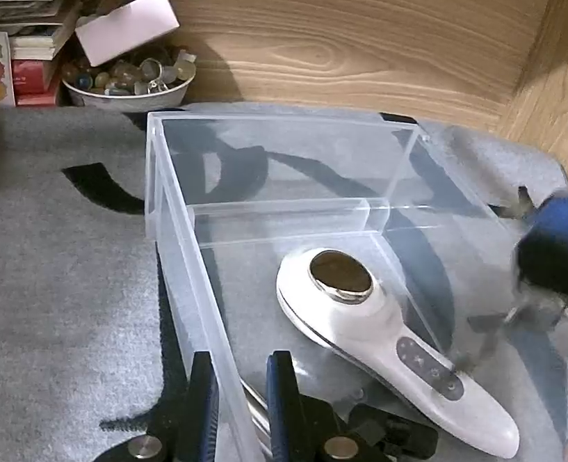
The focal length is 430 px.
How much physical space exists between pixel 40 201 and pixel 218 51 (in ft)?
0.76

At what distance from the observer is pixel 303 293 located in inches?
7.34

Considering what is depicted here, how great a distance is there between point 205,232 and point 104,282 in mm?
64

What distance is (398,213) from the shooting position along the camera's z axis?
0.888 feet

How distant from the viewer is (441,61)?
0.45 meters

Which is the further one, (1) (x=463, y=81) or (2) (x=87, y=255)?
(1) (x=463, y=81)

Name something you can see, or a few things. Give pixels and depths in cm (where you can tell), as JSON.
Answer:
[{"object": "grey felt mat", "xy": [21, 295], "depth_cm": 18.3}, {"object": "clear plastic bin", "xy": [174, 197]}]

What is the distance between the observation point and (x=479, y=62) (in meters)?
0.46

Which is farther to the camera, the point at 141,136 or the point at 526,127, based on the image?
the point at 526,127

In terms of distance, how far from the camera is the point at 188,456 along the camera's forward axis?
7.3 centimetres

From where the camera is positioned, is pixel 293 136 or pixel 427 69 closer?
pixel 293 136

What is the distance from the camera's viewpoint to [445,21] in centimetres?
41.1

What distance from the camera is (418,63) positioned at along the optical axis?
44.1 centimetres

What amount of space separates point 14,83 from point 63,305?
166 mm

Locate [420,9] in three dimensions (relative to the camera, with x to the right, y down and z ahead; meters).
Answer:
(0.149, -0.236, 0.396)

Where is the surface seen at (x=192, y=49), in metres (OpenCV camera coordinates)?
(-0.083, -0.171, 0.370)

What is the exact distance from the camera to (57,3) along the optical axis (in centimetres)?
22.0

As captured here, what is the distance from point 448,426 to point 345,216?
14.5 centimetres
